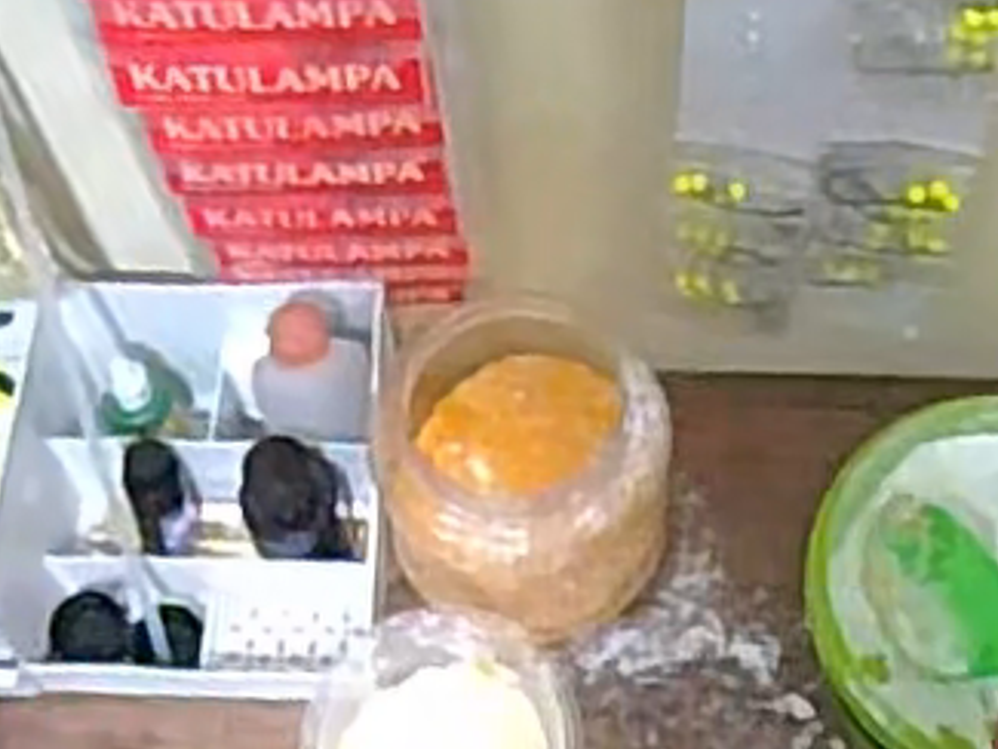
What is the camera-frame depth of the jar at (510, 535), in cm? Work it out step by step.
Opposite edges: (538, 302), (538, 641)
Actual size across the view ≈ 13.6 cm
Size in the image = 641 − 302 = 339 px
Focal length ≈ 1780 px
Depth = focal length × actual size ÷ size in the image = 1780 × 13.6 ÷ 339 = 71.4 cm
